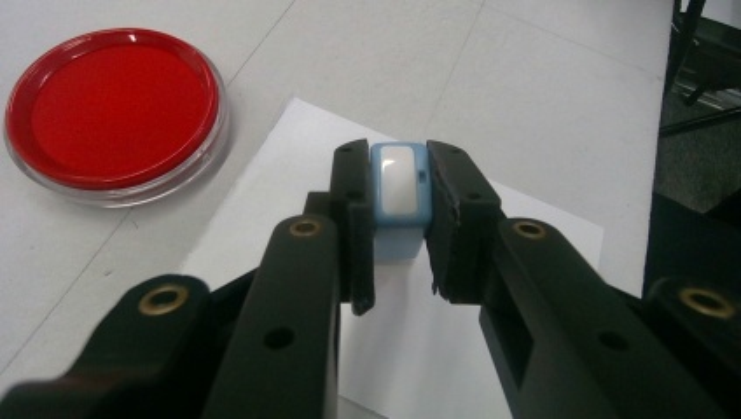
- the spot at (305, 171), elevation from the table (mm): 0
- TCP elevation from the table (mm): 48
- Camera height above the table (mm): 144
